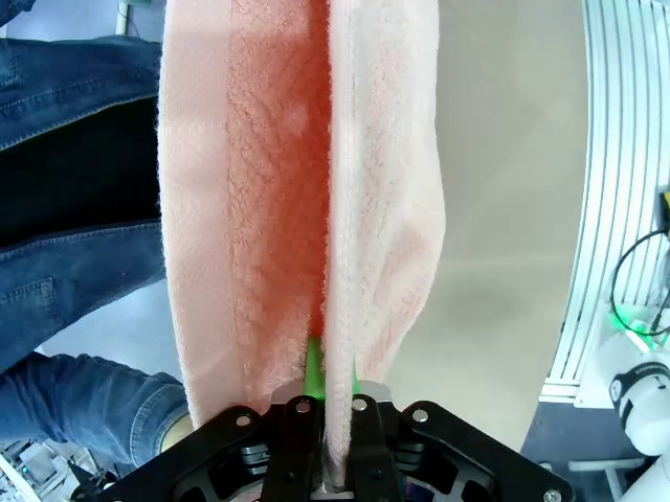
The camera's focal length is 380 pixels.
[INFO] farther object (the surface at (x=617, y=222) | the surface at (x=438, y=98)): The surface at (x=617, y=222)
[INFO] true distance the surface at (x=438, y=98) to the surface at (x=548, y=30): 19.2 cm
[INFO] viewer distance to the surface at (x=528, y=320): 51.3 cm
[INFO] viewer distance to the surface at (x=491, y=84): 44.0 cm
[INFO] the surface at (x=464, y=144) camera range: 47.5 cm
